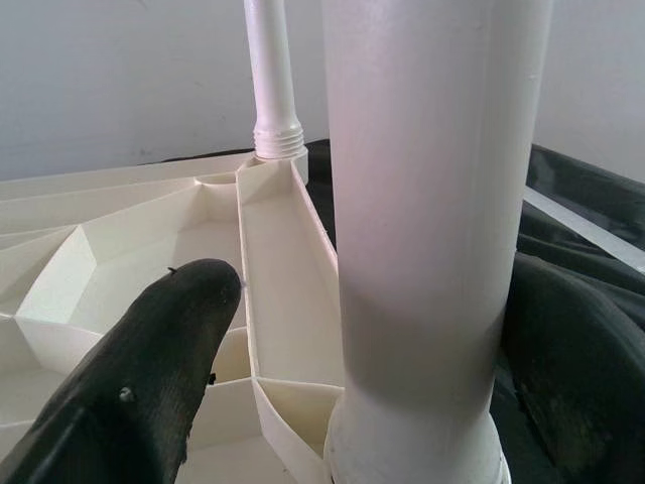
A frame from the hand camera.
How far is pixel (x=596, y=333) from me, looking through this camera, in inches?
2.5 in
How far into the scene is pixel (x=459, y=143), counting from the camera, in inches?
2.4 in
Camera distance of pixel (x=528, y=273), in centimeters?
7.8 cm
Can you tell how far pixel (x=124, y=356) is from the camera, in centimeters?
6.1 cm
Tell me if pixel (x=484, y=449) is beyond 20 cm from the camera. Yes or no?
no
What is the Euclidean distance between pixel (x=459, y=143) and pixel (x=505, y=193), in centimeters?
1.2 cm
